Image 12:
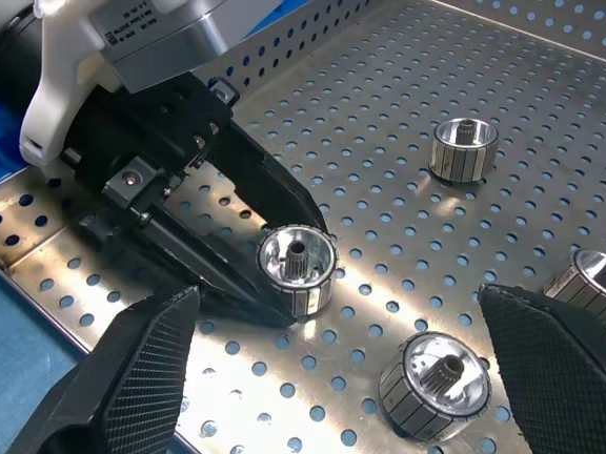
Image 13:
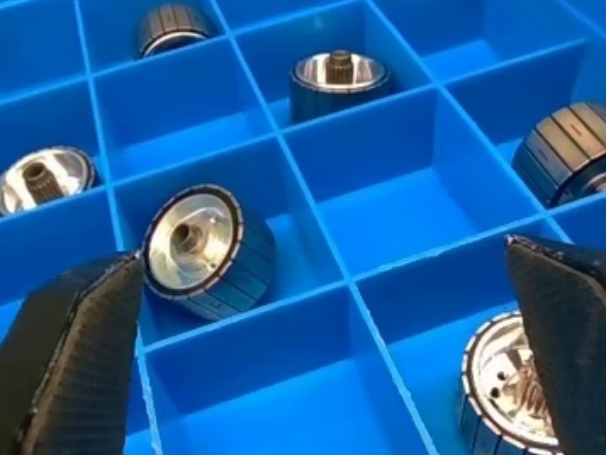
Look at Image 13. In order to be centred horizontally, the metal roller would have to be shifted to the right.
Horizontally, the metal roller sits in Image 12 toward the right.
